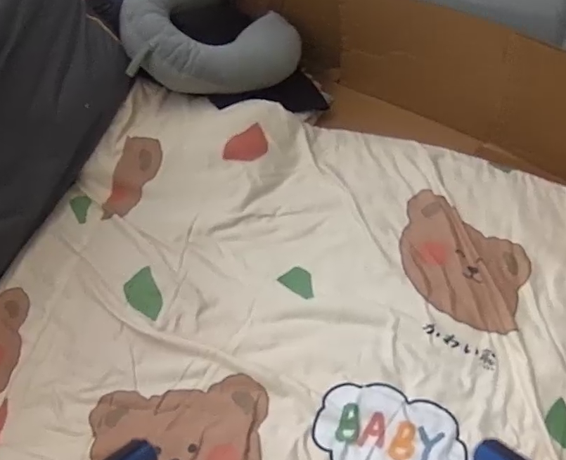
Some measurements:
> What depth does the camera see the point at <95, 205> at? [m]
That's 0.809 m.
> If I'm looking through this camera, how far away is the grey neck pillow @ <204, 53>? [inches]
About 32.0 in.
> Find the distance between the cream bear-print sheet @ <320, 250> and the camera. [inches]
Around 28.1 in.
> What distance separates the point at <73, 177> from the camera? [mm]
It's about 823 mm away.
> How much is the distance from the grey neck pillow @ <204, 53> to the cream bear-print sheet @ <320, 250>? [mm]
Straight line: 383 mm.
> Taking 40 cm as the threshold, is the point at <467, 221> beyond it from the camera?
yes
